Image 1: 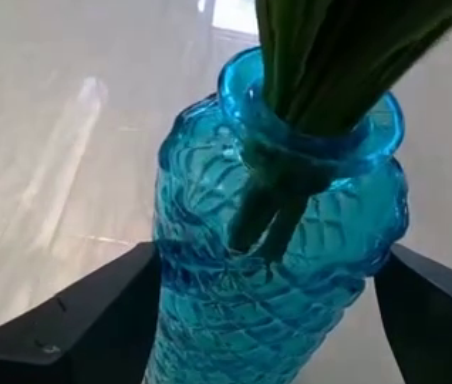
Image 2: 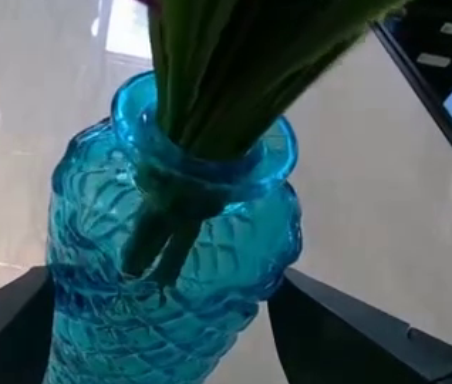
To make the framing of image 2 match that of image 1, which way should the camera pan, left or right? Left.
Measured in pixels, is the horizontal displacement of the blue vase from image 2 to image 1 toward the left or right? Right.
